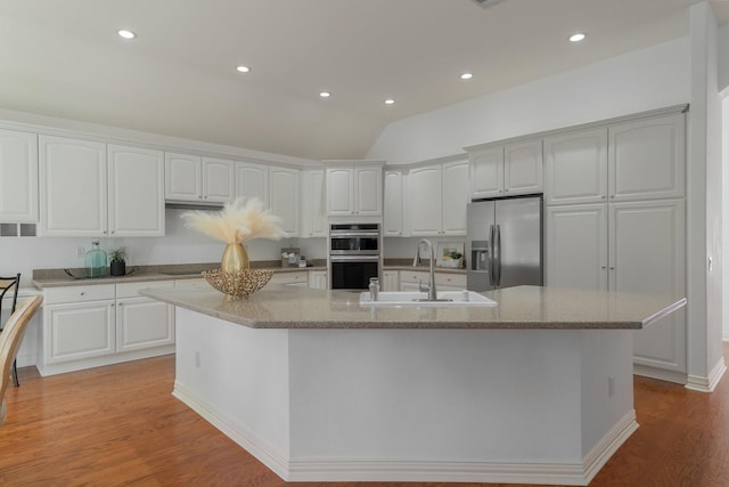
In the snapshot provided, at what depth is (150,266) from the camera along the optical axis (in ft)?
16.4

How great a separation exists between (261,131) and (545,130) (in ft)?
11.1

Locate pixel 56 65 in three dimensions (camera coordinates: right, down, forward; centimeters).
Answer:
(-269, -155, 374)

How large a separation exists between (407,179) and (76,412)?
4360 millimetres

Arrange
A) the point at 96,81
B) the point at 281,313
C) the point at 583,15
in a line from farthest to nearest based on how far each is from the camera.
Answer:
the point at 96,81 → the point at 583,15 → the point at 281,313

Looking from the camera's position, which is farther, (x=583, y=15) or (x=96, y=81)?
(x=96, y=81)

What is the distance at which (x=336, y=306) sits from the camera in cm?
223

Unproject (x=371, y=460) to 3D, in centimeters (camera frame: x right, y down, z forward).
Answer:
(4, 107, 212)

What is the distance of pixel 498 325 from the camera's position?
1729 mm

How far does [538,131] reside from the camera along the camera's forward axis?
461 centimetres

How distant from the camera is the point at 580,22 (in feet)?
11.2

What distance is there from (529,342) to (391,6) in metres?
2.52

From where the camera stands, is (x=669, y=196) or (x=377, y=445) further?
(x=669, y=196)

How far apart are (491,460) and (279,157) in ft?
16.4

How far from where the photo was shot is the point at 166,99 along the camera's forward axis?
14.8 feet

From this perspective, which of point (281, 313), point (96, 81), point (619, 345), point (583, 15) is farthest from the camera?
point (96, 81)

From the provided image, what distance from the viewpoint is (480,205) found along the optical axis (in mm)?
4680

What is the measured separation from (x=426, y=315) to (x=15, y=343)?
5.39 feet

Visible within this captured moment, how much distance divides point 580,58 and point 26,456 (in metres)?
5.26

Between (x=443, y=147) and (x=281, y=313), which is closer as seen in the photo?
(x=281, y=313)

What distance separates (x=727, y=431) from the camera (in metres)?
2.63

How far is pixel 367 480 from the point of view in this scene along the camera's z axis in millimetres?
2096

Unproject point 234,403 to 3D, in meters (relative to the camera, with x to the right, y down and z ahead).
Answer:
(-0.79, 0.97, 2.61)
